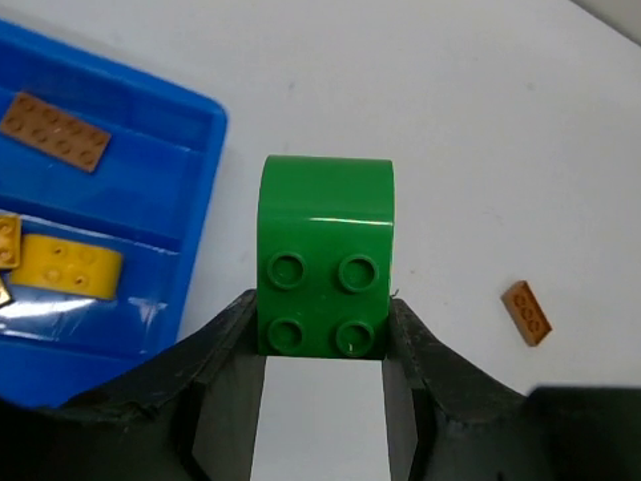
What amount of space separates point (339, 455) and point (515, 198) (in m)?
0.324

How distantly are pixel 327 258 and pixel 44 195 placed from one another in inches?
12.29

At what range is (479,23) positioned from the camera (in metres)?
0.572

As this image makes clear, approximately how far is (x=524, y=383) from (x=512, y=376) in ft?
0.062

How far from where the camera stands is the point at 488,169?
0.548 m

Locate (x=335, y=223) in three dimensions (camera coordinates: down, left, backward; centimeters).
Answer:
(-0.4, -0.4, -12.1)

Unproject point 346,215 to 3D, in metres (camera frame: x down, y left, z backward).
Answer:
(-0.006, -0.006, -0.121)

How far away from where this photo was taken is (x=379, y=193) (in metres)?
0.124

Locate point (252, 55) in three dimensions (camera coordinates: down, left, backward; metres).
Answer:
(-0.159, 0.058, -0.451)

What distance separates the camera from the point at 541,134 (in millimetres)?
591

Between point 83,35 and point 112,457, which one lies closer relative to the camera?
point 112,457

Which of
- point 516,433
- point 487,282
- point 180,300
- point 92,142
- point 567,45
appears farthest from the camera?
point 567,45

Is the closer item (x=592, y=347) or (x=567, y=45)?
(x=592, y=347)

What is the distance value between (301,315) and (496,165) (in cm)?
47.9

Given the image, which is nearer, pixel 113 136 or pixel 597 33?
pixel 113 136

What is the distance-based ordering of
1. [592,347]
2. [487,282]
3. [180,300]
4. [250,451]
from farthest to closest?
[592,347]
[487,282]
[180,300]
[250,451]

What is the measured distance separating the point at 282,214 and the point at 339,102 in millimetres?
380

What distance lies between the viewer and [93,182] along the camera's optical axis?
1.251 ft

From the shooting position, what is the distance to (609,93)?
657 mm

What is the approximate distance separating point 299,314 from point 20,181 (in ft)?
1.026

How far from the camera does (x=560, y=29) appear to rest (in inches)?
24.82

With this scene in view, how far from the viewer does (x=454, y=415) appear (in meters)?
0.064

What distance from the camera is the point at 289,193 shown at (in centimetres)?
12.3
